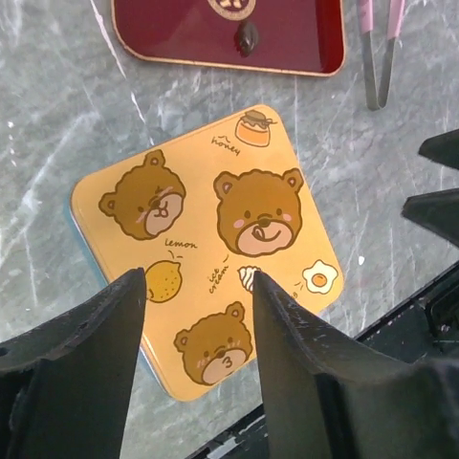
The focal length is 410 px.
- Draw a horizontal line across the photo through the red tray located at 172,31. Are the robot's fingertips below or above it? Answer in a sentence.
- The robot's fingertips appear below the red tray located at 172,31 in the photo.
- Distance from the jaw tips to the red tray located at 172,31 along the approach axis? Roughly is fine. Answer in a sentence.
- Depth-wise, along the approach, the red tray located at 172,31 lies in front of the fingers by 29 cm.
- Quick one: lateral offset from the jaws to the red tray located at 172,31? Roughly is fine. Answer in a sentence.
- The left/right gap between the gripper fingers and the red tray located at 172,31 measures 3 cm left.
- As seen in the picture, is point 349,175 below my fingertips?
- No.
